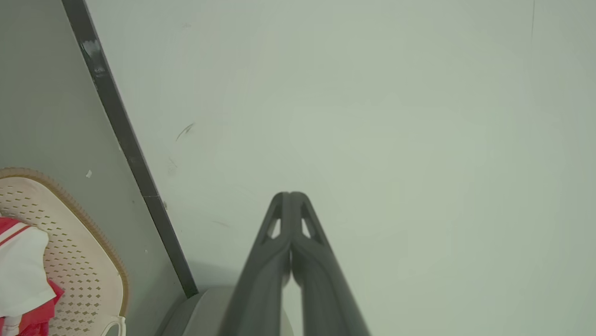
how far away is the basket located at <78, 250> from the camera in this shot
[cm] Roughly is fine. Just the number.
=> 41
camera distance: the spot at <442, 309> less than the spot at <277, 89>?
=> No.
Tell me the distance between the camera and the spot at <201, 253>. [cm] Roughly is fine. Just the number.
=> 79
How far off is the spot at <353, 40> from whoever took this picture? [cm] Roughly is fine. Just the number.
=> 50
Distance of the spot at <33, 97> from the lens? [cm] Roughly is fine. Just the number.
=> 45
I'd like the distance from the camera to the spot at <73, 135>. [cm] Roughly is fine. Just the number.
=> 52
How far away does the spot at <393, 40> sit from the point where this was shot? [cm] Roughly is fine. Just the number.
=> 49
